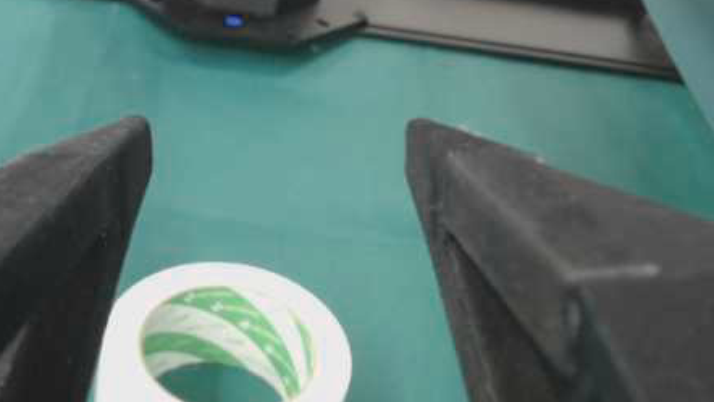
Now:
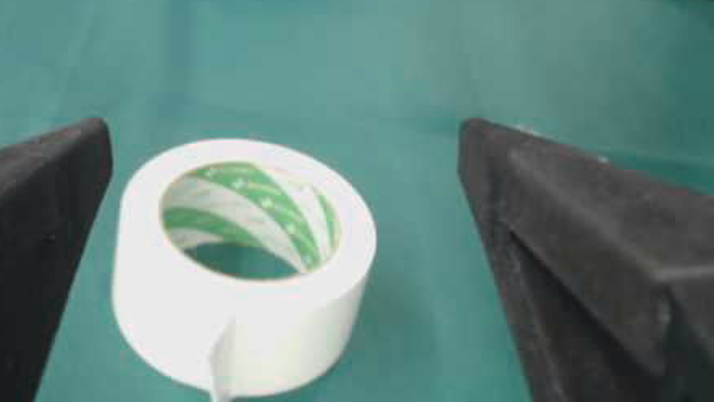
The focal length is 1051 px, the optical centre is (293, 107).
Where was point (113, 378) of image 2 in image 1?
out of view
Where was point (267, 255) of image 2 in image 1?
[246, 374]
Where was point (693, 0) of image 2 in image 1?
[666, 89]
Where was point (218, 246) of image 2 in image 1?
[198, 367]
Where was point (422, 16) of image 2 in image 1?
[399, 115]
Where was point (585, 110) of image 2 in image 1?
hidden
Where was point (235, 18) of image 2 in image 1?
[215, 123]
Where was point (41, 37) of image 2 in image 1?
[25, 150]
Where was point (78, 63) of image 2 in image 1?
hidden
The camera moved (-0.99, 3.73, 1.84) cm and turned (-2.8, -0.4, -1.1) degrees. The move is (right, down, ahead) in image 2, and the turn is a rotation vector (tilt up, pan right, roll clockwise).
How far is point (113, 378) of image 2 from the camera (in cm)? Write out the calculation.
In image 1: out of view, so can't triangulate
Estimated depth ~ 46.7 cm
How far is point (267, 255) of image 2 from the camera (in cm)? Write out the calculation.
In image 1: (246, 374)
Lens distortion: small
Corrected for the turn = (246, 374) rotated by (2.8, 0.4, 1.1) degrees = (249, 319)
Disparity in y = 319 - 255 = 64 px
Pixels from centre = 319 - 107 = 212 px
Depth = (focal length * move down - pixels from centre * move ahead) / disparity = (1051 * 3.73 - 212 * 1.84) / 64 = (3920.23 - 390.08) / 64 = 3530.15 / 64 = 55.2 cm
